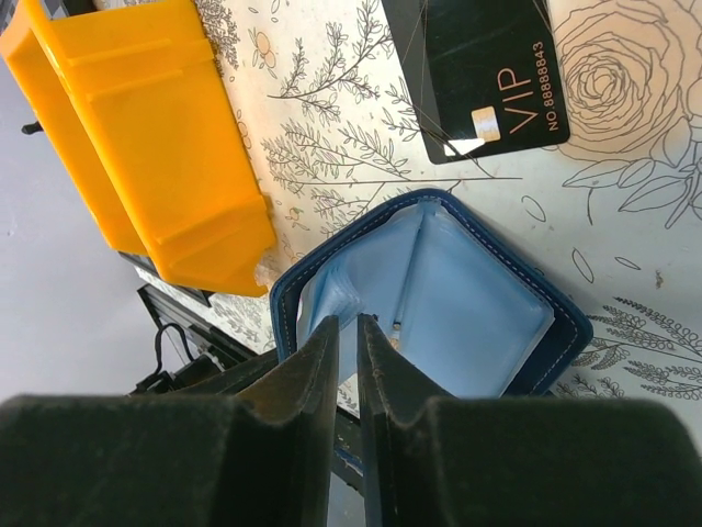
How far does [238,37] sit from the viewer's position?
0.214 m

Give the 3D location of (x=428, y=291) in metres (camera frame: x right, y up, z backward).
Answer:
(0.032, -0.010, -0.182)

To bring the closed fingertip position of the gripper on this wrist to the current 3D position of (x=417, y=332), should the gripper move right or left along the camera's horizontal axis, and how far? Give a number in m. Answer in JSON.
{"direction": "right", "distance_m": 0.031}

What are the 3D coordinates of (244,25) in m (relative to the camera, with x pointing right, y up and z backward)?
(-0.052, 0.117, -0.207)

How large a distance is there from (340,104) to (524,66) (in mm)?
84

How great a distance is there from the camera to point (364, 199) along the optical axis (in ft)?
0.675

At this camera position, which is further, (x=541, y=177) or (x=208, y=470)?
(x=541, y=177)

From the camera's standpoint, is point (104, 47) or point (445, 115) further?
point (104, 47)

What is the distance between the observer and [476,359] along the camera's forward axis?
177mm

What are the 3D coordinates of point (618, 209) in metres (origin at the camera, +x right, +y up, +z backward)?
(0.078, 0.017, -0.125)

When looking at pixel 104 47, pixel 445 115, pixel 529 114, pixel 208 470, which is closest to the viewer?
pixel 208 470

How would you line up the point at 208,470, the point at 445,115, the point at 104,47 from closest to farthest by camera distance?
1. the point at 208,470
2. the point at 445,115
3. the point at 104,47

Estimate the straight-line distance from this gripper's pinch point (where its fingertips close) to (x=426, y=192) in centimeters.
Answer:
6.4

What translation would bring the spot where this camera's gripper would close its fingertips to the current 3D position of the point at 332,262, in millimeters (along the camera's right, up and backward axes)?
(-5, 22, -12)

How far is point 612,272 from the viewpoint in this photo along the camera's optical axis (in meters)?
0.135

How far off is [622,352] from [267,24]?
0.199m

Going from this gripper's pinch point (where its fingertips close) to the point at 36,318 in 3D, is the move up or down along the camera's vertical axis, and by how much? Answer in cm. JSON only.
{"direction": "down", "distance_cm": 6.1}

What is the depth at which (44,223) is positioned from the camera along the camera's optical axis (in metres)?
0.655

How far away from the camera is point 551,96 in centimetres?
12.3

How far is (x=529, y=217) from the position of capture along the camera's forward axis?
0.483 feet

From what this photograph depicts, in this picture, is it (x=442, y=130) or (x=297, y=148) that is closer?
(x=442, y=130)

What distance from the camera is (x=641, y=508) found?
0.029m

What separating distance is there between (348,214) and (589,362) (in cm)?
12.6

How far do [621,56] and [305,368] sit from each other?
109mm

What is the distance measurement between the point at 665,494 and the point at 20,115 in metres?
0.803

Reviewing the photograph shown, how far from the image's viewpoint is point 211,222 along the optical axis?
246 mm

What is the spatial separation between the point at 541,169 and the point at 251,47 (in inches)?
6.05
